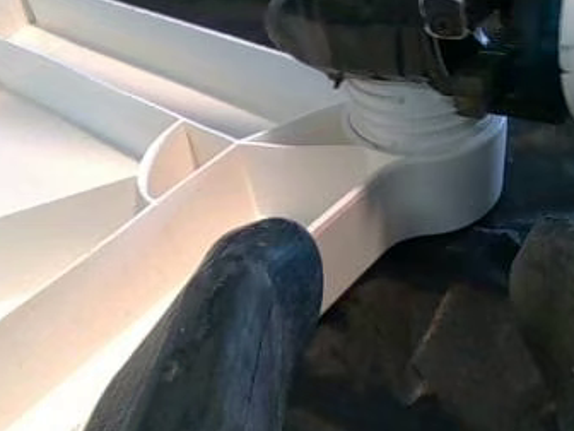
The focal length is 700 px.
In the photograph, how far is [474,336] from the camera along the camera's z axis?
21.0cm

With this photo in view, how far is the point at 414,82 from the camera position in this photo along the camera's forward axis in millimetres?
193

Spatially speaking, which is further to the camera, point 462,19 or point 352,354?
point 352,354

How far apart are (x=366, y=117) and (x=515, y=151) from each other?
82 millimetres

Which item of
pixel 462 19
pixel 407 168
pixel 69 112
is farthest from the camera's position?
pixel 69 112

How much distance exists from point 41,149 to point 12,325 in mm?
132

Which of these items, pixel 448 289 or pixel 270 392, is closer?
pixel 270 392

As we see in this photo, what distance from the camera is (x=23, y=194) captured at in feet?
0.949

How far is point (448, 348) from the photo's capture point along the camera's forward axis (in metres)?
0.209

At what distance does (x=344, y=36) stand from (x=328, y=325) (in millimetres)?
91

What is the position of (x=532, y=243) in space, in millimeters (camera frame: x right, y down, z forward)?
(35, 4, 96)

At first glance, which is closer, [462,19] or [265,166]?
[462,19]

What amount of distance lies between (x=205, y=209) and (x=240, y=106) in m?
0.087

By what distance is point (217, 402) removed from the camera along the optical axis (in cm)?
6.4

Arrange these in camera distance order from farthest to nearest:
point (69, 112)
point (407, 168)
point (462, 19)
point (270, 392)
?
point (69, 112) → point (407, 168) → point (462, 19) → point (270, 392)

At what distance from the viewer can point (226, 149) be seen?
234 millimetres

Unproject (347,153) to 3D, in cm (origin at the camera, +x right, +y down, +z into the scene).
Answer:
(2.0, -2.0, 22.2)

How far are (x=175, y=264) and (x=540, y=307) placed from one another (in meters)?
0.146

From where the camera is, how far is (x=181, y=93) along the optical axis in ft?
1.061

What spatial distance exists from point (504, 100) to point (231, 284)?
121 mm

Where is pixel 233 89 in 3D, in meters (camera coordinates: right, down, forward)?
(-0.022, -0.054, 0.300)

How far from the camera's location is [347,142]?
22.5 centimetres

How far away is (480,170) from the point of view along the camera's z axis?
0.716 feet
